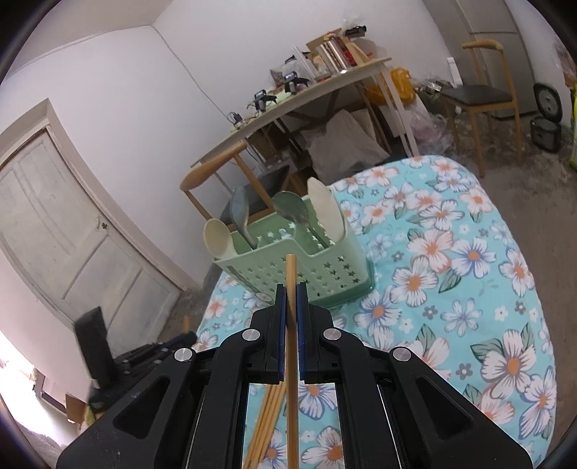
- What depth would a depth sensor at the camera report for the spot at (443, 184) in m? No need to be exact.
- 0.3 m
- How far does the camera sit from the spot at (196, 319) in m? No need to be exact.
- 1.3 m
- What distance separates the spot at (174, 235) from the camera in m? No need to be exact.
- 1.5 m
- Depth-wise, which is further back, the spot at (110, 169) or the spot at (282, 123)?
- The spot at (282, 123)
